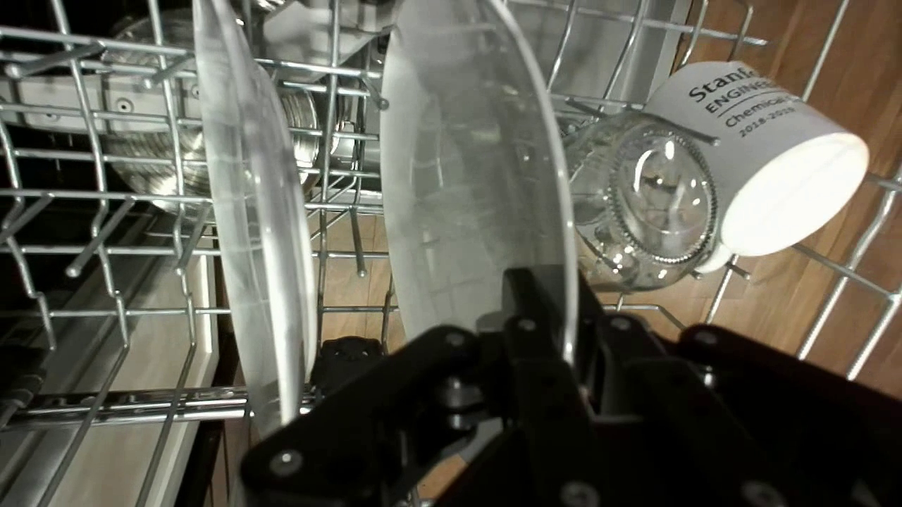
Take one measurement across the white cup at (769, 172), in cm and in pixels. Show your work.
Physical span ≈ 11.1 cm
Opposite edges: (734, 62), (793, 243)
Span in pixels = √((793 - 734)² + (243 - 62)²) = 190 px
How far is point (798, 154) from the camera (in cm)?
25.4
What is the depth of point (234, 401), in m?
0.328
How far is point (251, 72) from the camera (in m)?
0.146
